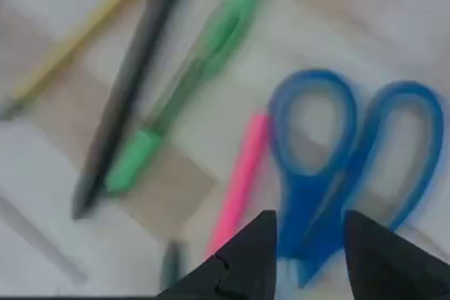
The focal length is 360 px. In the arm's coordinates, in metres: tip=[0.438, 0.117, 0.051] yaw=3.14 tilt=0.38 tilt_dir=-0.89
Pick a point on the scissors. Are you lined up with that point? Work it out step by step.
Scissors: at (311, 236)
Going straight down, the gripper lands at: (329, 196)
Gap right in the image ≈ -0.008 m
Gap up in the image ≈ -0.019 m
Image right, in the arm's axes = (cos(yaw), sin(yaw)) = (cos(3.14), sin(3.14)) = (-1.000, 0.002)
Image up, in the arm's axes = (-sin(yaw), cos(yaw)) = (-0.002, -1.000)
Move = gap right × image right + gap up × image up = -0.008 × (-1.000, 0.002) + (-0.019) × (-0.002, -1.000) = (0.008, 0.019) m
New position = tip + move = (0.438, 0.117) + (0.008, 0.019) = (0.446, 0.136) m
Distance to move = √(0.008² + 0.019²) = 0.021 m
Lined up (within 0.02 m)? 0.021 ≥ 0.02, so no
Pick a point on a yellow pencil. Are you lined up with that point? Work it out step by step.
Yellow pencil: at (59, 58)
Going straight down, the gripper lands at: (329, 196)
Gap right in the image ≈ -0.149 m
Gap up in the image ≈ 0.071 m
Image right, in the arm's axes = (cos(yaw), sin(yaw)) = (cos(3.14), sin(3.14)) = (-1.000, 0.002)
Image up, in the arm's axes = (-sin(yaw), cos(yaw)) = (-0.002, -1.000)
Move = gap right × image right + gap up × image up = -0.149 × (-1.000, 0.002) + 0.071 × (-0.002, -1.000) = (0.149, -0.071) m
New position = tip + move = (0.438, 0.117) + (0.149, -0.071) = (0.587, 0.046) m
Distance to move = √(0.149² + (-0.071)²) = 0.165 m
Lined up (within 0.02 m)? 0.165 ≥ 0.02, so no
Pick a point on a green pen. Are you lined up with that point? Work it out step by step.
Green pen: at (223, 34)
Going straight down, the gripper lands at: (329, 196)
Gap right in the image ≈ -0.050 m
Gap up in the image ≈ 0.076 m
Image right, in the arm's axes = (cos(yaw), sin(yaw)) = (cos(3.14), sin(3.14)) = (-1.000, 0.002)
Image up, in the arm's axes = (-sin(yaw), cos(yaw)) = (-0.002, -1.000)
Move = gap right × image right + gap up × image up = -0.050 × (-1.000, 0.002) + 0.076 × (-0.002, -1.000) = (0.050, -0.076) m
New position = tip + move = (0.438, 0.117) + (0.050, -0.076) = (0.488, 0.041) m
Distance to move = √(0.050² + (-0.076)²) = 0.091 m
Lined up (within 0.02 m)? 0.091 ≥ 0.02, so no
